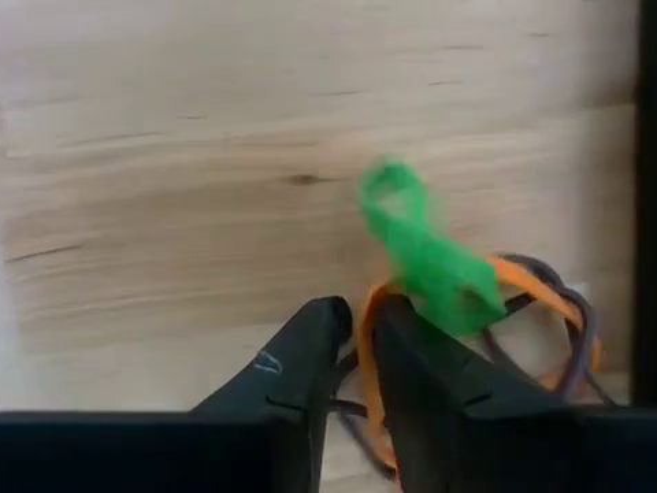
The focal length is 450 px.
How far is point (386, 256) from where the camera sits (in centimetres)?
10.8

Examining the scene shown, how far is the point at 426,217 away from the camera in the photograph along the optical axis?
0.347 ft

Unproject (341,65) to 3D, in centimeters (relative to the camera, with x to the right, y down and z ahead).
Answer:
(0.3, -4.1, 9.9)

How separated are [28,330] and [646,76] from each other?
158 millimetres

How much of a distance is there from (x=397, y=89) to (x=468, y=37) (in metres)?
0.020

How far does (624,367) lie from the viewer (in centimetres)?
12.1

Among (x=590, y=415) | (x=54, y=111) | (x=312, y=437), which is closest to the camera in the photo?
(x=590, y=415)

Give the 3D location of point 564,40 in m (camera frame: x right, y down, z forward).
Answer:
(0.055, -0.048, 0.105)

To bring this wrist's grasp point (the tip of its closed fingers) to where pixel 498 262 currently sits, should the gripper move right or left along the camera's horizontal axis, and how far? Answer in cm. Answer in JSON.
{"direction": "right", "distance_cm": 2.9}

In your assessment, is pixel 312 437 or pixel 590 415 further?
pixel 312 437

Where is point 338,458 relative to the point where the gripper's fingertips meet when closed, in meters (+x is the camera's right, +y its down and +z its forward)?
(-0.005, 0.037, 0.007)

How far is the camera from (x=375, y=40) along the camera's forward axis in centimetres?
9.9

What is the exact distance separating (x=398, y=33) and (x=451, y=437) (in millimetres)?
83

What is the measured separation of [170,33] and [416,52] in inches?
2.14

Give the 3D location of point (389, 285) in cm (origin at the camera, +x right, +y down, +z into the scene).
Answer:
(1.4, 0.9, 10.1)

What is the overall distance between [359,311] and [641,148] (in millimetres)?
80

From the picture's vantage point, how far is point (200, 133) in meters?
0.098

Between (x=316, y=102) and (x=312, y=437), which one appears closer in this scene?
(x=312, y=437)

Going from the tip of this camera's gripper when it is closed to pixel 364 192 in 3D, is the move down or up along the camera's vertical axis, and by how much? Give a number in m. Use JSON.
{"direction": "up", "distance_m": 0.031}

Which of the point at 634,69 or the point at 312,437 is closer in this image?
the point at 312,437

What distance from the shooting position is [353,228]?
10.6cm

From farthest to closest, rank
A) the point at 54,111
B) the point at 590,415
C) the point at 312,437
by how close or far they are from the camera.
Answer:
the point at 54,111
the point at 312,437
the point at 590,415

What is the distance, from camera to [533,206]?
0.111 m

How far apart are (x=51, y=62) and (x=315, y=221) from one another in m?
0.066

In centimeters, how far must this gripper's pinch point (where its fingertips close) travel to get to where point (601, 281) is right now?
6.4

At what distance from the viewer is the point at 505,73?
10.4cm

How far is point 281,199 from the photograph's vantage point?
103mm
